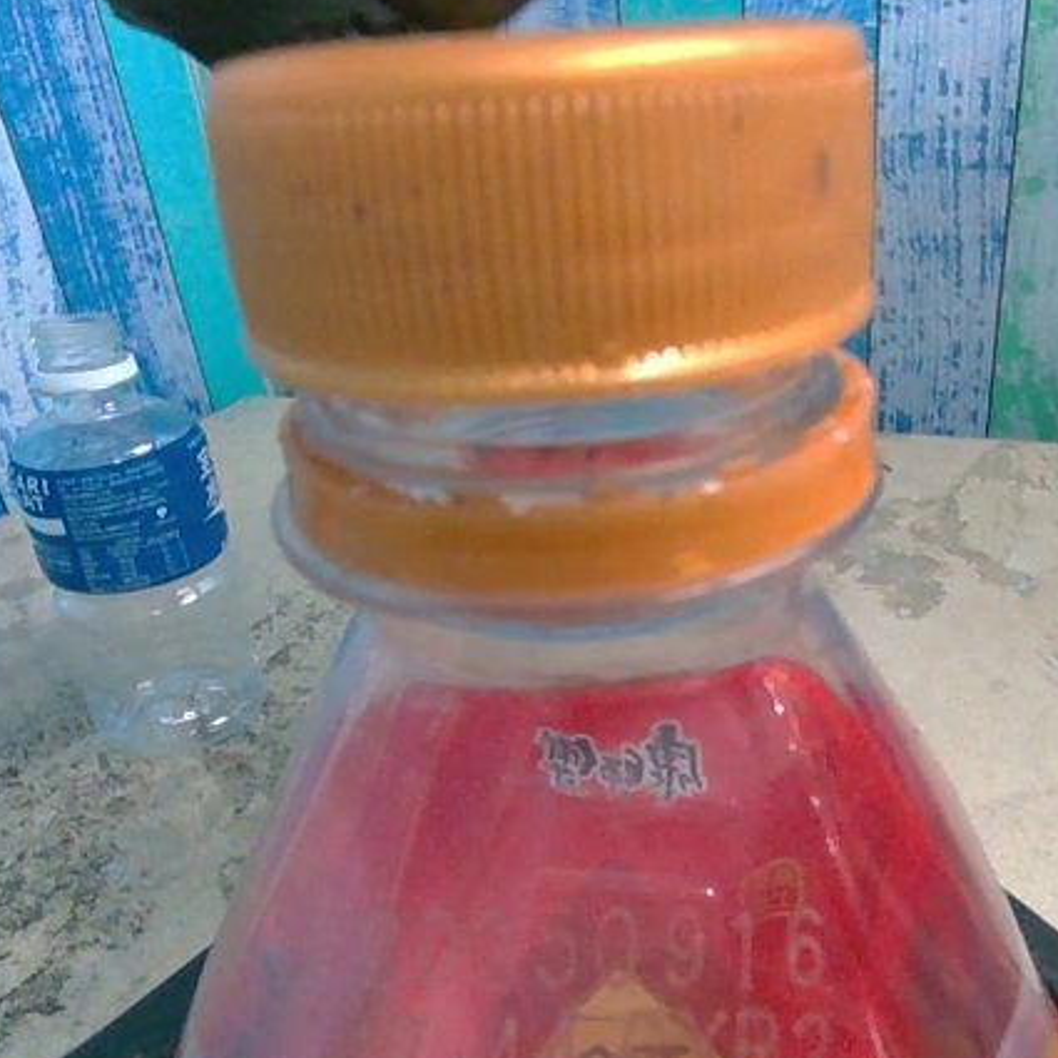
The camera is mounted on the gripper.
Find which of the red bottle at (616, 889) and the blue-labelled bottle at (113, 471) lies farther from the camera. Format: JSON

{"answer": "blue-labelled bottle"}

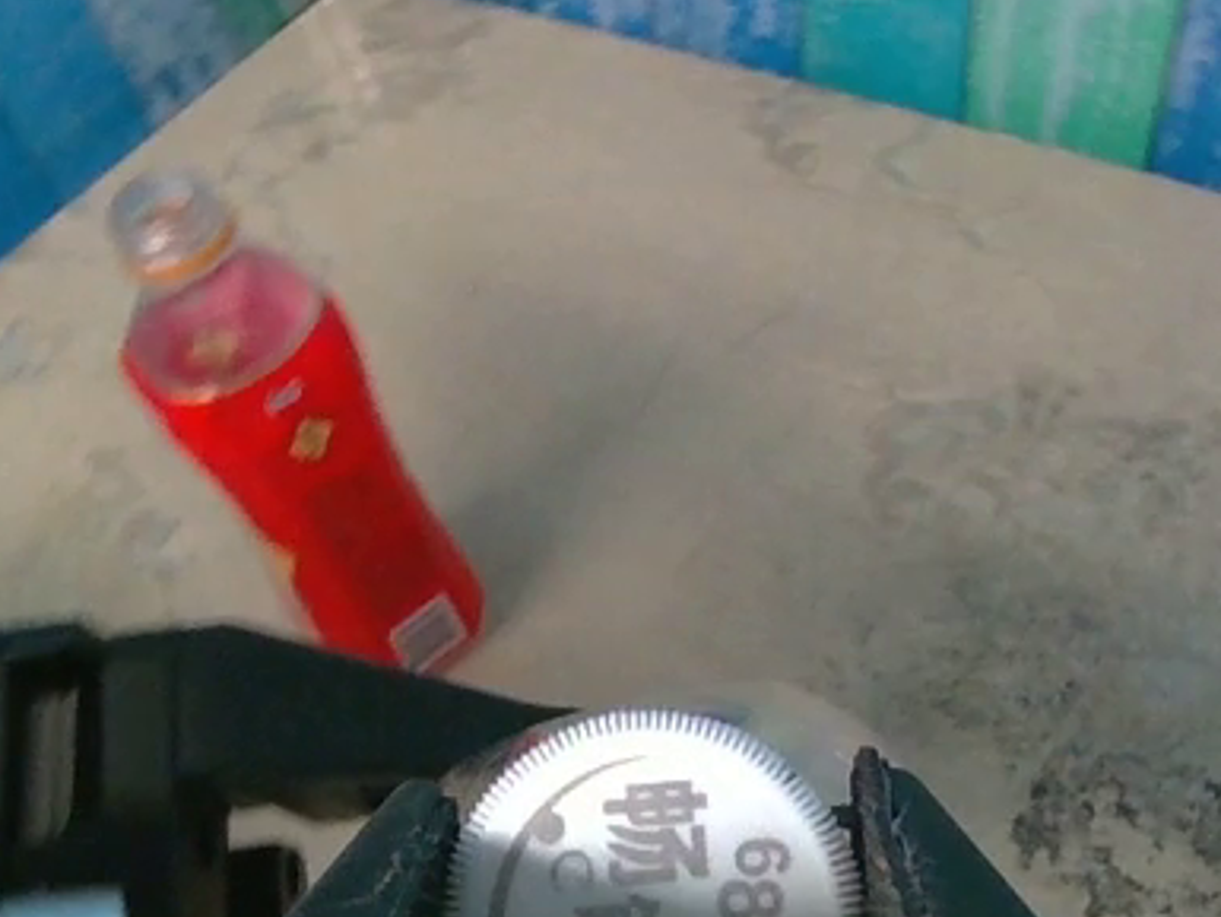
Find which of the all-red bottle at (239, 347) and the white cap at (626, 886) lies farther from the camera. Format: JSON

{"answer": "all-red bottle"}

